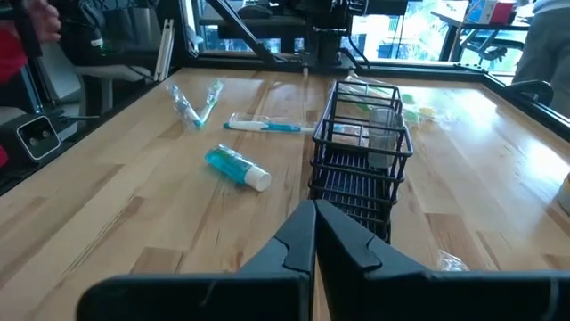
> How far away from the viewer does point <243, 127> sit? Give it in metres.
about 0.430 m
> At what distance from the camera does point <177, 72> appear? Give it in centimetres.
about 65.1 cm
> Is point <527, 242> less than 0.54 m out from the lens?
yes
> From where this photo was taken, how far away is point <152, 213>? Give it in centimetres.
about 27.2 cm
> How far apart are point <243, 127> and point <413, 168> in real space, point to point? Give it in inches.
about 9.5 in
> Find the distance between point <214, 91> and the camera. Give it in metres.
about 0.549 m
